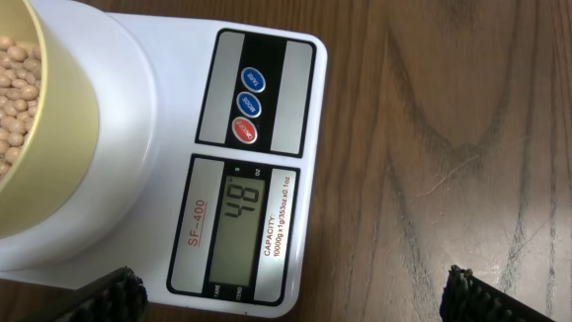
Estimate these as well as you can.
Do you know how far the fingertips are from the white scale near x=185, y=210?
A: 84 mm B: 40 mm
A
Which one is the hand closer to, the pale yellow bowl near x=43, y=177 or the display near x=241, y=202?
A: the display B: the pale yellow bowl
A
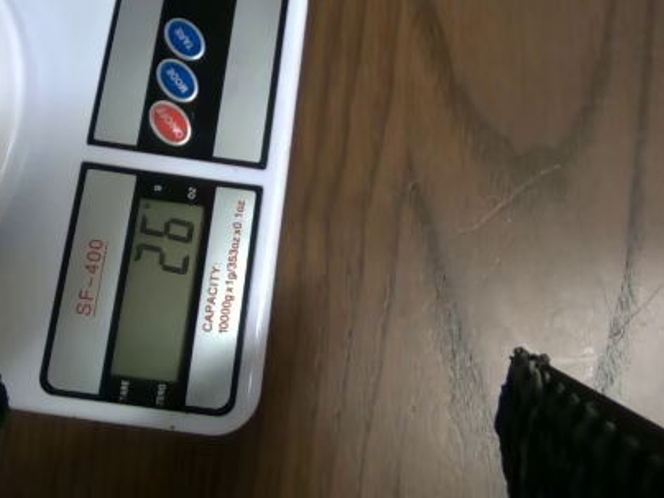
Do you know how far the fingertips are from the display near x=170, y=221?
A: 76 mm B: 118 mm
A
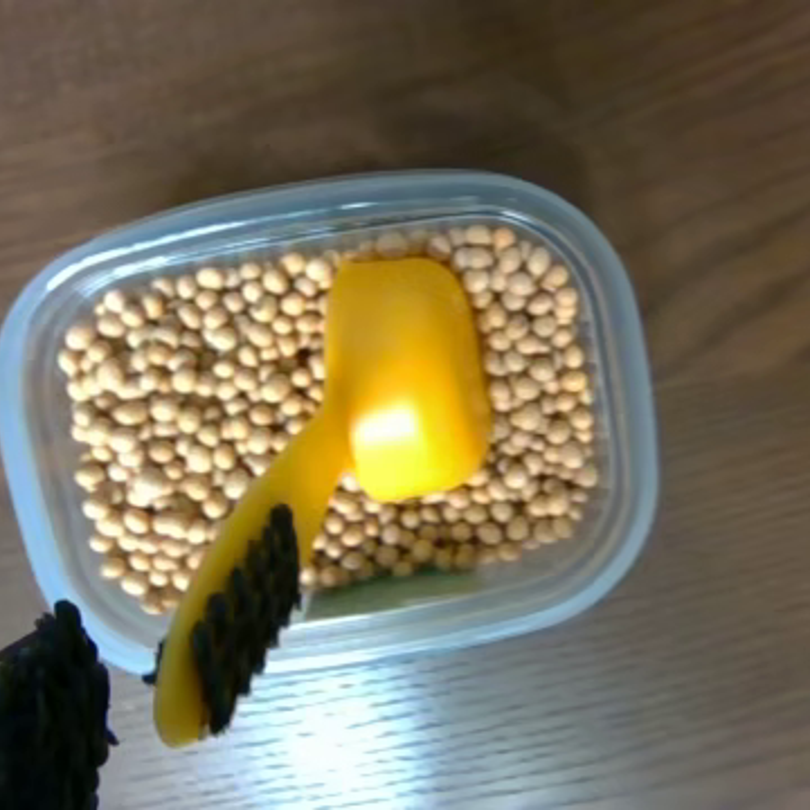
Do you know how far the fingertips are from the bowl near x=428, y=610?
A: 94 mm B: 194 mm
A
